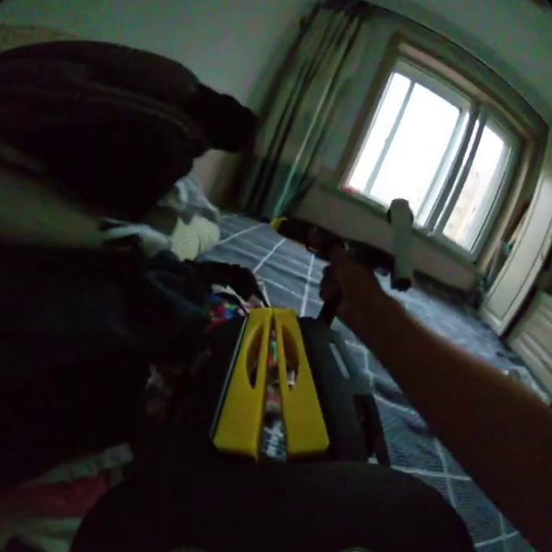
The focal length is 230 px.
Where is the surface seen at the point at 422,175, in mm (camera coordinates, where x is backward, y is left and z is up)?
(-1898, -1409, 1025)

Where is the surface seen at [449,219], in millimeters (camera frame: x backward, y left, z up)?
(-1823, -1643, 592)

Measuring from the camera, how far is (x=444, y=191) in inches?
69.49

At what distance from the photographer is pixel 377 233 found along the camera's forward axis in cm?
190.4

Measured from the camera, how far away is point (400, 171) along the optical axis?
1.934m

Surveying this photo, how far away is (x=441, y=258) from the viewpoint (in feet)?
5.983

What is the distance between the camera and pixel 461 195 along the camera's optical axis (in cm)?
172.1

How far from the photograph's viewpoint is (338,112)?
177.3cm

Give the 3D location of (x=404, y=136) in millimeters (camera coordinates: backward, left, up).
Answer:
(-1823, -1213, 1387)

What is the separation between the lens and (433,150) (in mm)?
1791

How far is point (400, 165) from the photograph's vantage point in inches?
75.50

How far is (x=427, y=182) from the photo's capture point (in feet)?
6.251
